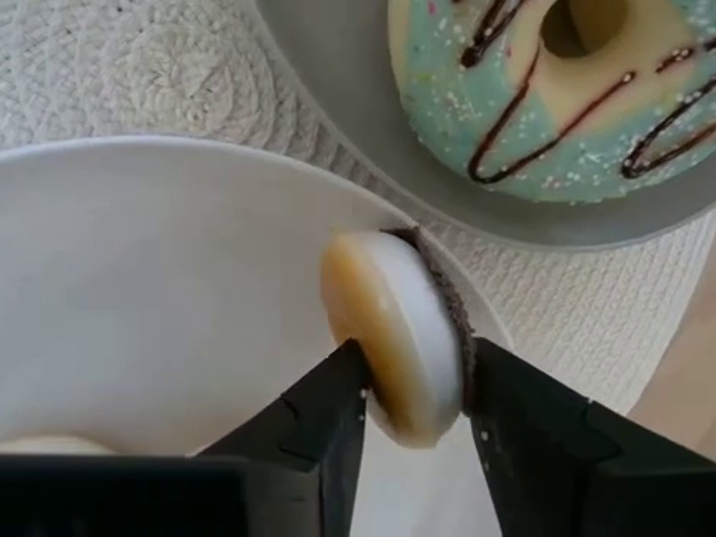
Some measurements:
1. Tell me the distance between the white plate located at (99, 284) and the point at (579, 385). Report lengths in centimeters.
16 cm.
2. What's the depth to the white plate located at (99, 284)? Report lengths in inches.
4 in.
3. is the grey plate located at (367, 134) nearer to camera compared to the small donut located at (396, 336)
No.
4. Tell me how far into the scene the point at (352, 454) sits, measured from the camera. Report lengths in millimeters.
80 mm.
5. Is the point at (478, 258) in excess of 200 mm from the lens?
No.
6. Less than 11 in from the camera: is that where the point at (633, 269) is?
Yes.
